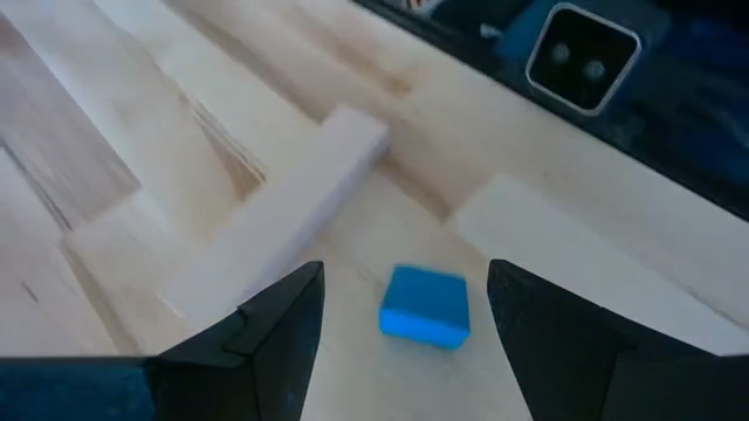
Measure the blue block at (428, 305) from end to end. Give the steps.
Physical size ≈ 2.9 cm
Edges: (385, 296), (468, 315)
Apparent size = √((468 − 385)² + (315 − 296)²) = 85 px
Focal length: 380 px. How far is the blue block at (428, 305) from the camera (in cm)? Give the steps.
Depth = focal length × physical size ÷ apparent size = 380 × 2.9 ÷ 85 = 13.0 cm
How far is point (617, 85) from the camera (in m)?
0.173
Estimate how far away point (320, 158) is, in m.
0.180
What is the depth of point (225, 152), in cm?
20.4
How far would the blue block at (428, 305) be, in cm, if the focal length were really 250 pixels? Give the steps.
Depth = focal length × physical size ÷ apparent size = 250 × 2.9 ÷ 85 = 8.5 cm
